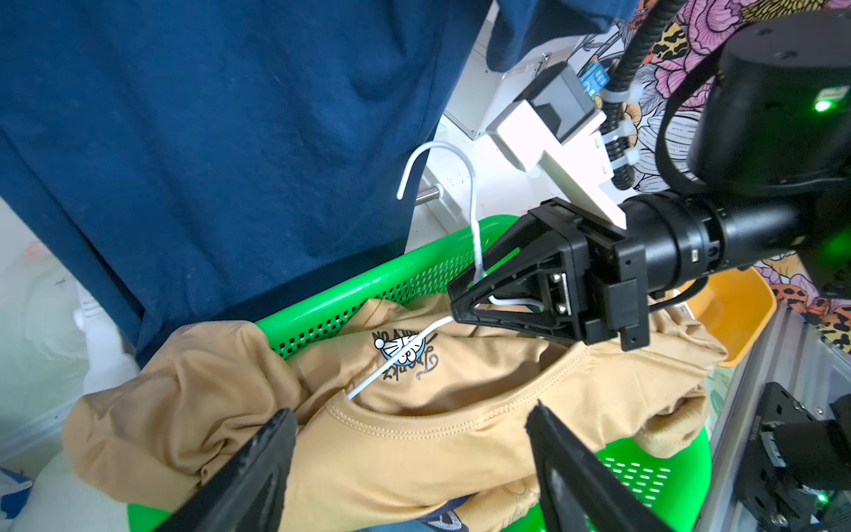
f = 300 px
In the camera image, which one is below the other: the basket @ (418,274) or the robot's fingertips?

the robot's fingertips

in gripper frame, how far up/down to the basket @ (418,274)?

down 1.9in

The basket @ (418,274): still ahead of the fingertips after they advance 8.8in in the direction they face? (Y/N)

N

